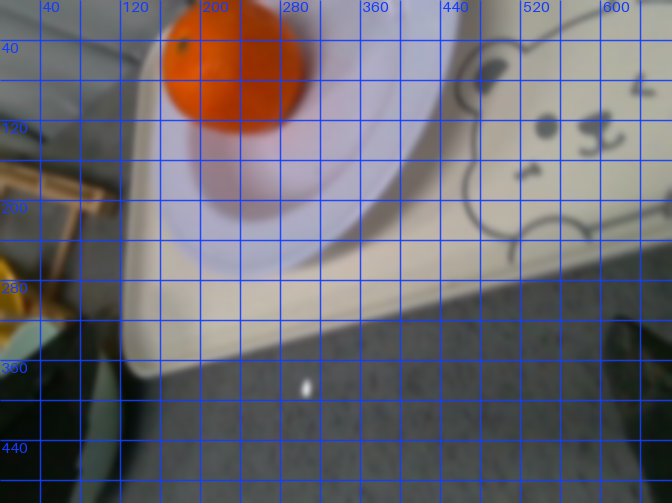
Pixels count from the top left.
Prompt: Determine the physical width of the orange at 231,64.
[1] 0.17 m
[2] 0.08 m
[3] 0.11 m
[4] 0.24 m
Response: [2]

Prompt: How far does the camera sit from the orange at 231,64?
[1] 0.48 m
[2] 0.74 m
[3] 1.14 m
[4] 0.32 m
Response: [4]

